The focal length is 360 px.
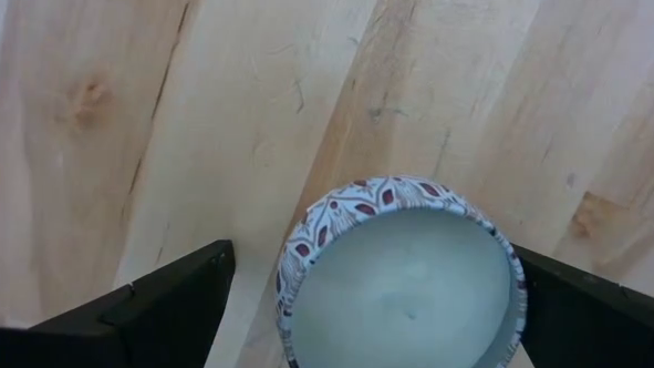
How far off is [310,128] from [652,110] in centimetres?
11.6

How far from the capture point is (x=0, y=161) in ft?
0.32

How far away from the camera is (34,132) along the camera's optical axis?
0.10 m

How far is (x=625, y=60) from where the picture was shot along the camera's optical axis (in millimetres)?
114

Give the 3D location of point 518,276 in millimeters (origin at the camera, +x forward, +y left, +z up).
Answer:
(87, -48, -23)

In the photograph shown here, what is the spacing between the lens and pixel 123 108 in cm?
9.8

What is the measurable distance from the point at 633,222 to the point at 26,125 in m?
0.20

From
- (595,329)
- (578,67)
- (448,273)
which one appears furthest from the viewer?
(578,67)

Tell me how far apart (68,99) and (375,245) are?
8.9 cm

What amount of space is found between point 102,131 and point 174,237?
3.5 centimetres

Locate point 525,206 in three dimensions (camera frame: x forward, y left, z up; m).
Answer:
(0.120, -0.068, -0.008)

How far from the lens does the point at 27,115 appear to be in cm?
9.5

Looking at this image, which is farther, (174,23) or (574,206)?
(574,206)

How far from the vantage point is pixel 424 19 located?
0.10 metres

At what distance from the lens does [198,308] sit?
0.08 metres

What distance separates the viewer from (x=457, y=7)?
10.4cm

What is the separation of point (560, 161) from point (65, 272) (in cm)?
15.9

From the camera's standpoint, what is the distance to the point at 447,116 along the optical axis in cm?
11.0

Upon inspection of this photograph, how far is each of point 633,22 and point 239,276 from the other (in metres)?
0.15

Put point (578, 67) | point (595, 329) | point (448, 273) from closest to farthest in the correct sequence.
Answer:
point (595, 329), point (448, 273), point (578, 67)

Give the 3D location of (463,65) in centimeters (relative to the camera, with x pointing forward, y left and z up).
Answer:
(10.8, -4.1, 3.5)

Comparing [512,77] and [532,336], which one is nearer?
[532,336]

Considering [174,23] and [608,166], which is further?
[608,166]
